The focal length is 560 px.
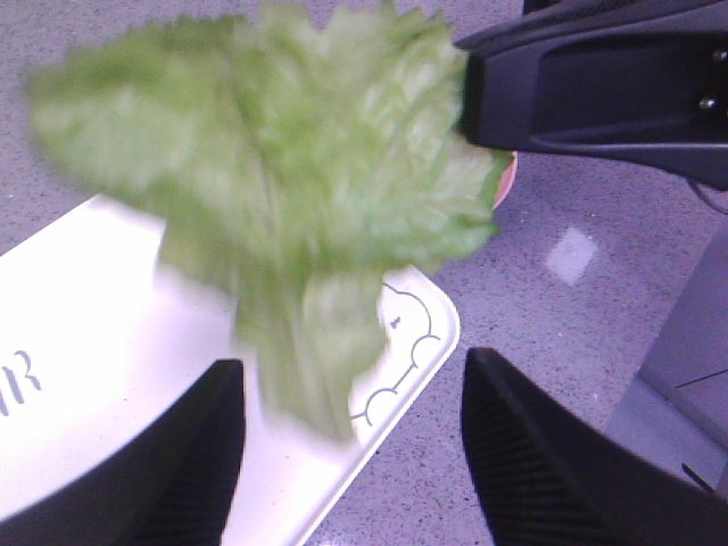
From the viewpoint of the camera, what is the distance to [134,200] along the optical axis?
0.13 m

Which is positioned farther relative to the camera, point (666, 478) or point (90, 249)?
point (90, 249)

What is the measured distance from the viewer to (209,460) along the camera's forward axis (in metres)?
0.09

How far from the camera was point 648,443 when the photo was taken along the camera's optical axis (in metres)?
1.33

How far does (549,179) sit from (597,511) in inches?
20.46

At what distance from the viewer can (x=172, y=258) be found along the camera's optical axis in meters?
0.14

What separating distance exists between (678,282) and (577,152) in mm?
453

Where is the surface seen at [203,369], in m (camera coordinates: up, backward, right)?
(-0.081, -0.382, -0.100)

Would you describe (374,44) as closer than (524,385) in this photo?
No

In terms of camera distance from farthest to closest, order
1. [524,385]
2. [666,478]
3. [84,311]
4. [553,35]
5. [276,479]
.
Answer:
[84,311] → [276,479] → [553,35] → [524,385] → [666,478]

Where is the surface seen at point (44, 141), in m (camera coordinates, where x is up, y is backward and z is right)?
(0.023, -0.123, -0.066)

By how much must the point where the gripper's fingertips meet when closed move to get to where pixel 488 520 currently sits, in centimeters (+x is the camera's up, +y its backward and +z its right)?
(-2.1, 1.4, 2.6)

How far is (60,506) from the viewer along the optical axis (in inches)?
2.63

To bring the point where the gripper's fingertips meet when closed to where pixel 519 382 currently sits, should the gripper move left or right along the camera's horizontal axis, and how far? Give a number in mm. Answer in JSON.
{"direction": "right", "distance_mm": 30}

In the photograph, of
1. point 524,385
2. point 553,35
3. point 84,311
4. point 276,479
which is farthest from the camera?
point 84,311

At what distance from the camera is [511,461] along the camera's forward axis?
92 millimetres

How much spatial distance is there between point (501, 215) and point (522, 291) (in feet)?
0.23

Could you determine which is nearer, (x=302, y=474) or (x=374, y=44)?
(x=374, y=44)

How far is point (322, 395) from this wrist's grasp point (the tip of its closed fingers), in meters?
0.02

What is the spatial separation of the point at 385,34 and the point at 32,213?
1.184ft

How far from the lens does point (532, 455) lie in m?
0.08

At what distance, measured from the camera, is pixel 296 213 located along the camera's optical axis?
0.14m

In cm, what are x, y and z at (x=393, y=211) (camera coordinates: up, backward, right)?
(1.0, -14.4, 1.1)

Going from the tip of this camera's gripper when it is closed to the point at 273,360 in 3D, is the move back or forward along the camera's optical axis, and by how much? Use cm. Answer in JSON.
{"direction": "forward", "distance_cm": 2.2}

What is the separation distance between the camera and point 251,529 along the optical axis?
1.123 feet

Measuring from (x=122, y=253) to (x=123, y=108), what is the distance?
30.7cm

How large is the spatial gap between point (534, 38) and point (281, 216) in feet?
0.23
